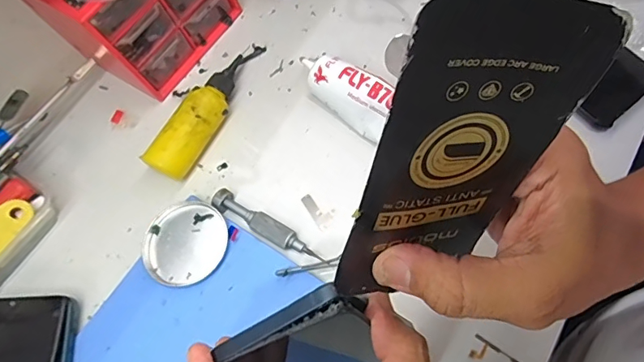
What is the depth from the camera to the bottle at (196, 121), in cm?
41.8
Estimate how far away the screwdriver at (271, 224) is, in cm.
37.3
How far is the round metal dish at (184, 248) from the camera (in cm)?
37.3
